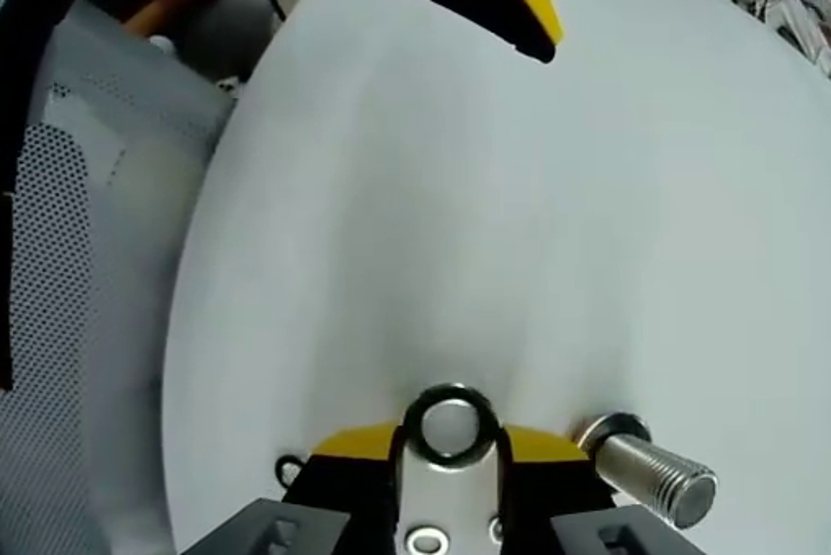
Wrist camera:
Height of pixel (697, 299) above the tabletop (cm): 0.0
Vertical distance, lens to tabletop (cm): 13.6
